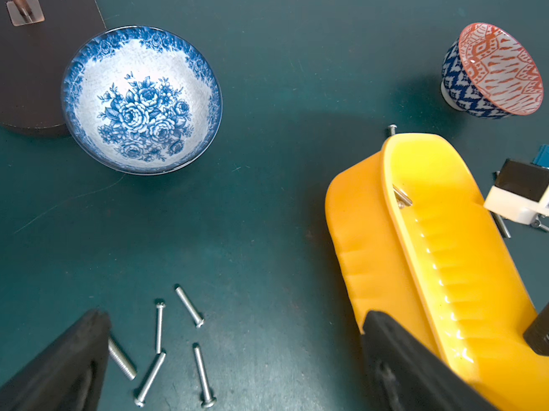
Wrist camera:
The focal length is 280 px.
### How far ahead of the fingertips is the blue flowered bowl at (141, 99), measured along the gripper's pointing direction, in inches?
around 7.6 in

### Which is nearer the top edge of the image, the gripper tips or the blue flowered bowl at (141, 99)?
the blue flowered bowl at (141, 99)

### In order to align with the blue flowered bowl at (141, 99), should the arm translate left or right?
left

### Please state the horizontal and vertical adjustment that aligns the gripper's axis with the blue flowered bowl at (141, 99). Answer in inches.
3.4 in to the left, then 1.0 in up

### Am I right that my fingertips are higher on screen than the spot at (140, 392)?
yes

